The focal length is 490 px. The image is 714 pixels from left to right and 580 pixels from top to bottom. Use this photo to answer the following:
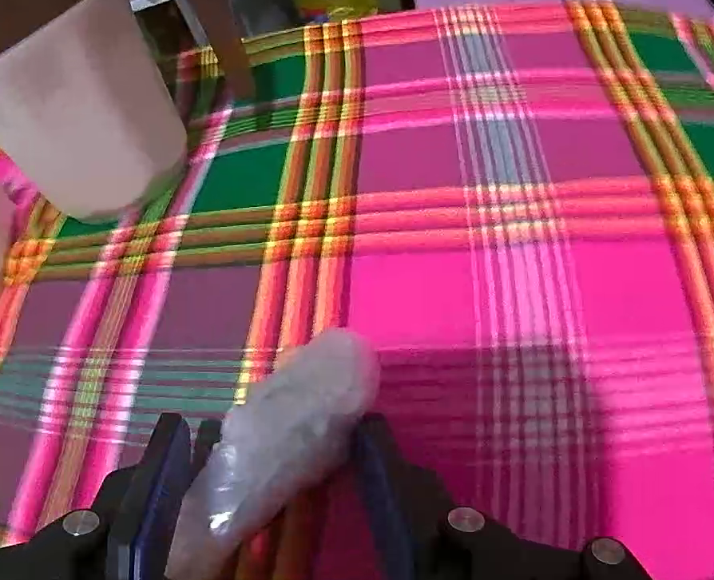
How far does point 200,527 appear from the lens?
10.1cm

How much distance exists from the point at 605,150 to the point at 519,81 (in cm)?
5.4

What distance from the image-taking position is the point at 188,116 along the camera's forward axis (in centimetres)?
23.5

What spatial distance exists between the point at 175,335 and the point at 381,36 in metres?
0.19

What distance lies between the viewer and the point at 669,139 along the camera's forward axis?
167 mm

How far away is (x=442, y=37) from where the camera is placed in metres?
0.23

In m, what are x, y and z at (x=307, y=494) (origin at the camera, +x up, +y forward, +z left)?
(-0.054, 0.121, 0.012)

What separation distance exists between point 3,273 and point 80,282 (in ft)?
0.19

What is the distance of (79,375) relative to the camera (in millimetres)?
153

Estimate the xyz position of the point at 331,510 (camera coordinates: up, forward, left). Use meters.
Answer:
(-0.057, 0.117, 0.005)

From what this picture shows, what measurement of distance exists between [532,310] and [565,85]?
0.12 meters

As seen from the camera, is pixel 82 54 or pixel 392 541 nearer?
pixel 392 541

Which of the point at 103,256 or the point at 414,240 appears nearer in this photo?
the point at 414,240

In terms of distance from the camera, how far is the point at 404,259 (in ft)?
0.52

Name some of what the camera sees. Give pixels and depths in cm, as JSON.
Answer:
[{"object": "tablecloth", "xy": [591, 288], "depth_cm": 14.0}, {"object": "jug", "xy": [64, 105], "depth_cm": 14.7}, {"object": "crumpled plastic wrap", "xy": [279, 448], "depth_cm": 10.9}]

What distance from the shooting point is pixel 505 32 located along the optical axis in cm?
22.1

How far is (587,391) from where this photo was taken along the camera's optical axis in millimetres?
123
